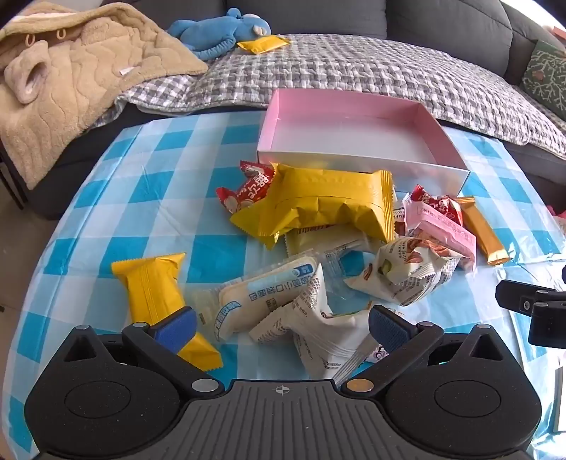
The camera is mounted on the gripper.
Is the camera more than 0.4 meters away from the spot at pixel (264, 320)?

no

